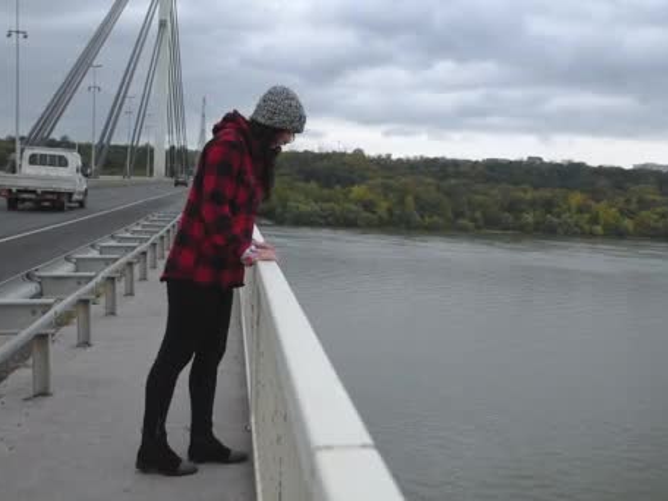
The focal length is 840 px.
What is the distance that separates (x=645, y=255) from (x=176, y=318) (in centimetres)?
5117

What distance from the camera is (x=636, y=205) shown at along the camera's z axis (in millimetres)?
70974

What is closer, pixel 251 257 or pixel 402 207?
pixel 251 257

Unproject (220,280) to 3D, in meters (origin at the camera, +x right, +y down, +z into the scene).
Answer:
(-0.38, 0.10, 2.84)

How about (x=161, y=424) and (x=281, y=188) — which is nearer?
(x=161, y=424)

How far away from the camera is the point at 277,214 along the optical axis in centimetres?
5941

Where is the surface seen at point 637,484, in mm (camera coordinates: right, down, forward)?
(5676, 4365, 15455)

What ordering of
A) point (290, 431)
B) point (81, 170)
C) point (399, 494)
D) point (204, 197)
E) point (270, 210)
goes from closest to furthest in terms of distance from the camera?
point (399, 494) < point (290, 431) < point (204, 197) < point (81, 170) < point (270, 210)

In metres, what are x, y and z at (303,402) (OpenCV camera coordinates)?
(-0.05, 0.26, 1.44)

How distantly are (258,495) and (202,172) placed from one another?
106cm

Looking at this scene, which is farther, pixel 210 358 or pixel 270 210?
pixel 270 210

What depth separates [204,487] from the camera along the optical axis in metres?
2.95

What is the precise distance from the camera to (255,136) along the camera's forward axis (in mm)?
2826

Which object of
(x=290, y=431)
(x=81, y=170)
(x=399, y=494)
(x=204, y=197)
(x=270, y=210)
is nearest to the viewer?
(x=399, y=494)

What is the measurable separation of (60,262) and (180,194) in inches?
1418

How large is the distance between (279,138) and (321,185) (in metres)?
70.0

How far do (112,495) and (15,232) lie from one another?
13304 mm

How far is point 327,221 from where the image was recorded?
200ft

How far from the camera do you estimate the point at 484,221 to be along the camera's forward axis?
63.5 m

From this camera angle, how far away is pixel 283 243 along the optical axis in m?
43.0

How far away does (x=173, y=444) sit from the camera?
3458 millimetres

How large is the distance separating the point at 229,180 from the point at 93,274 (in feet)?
11.3

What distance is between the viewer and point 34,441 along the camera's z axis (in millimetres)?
3401
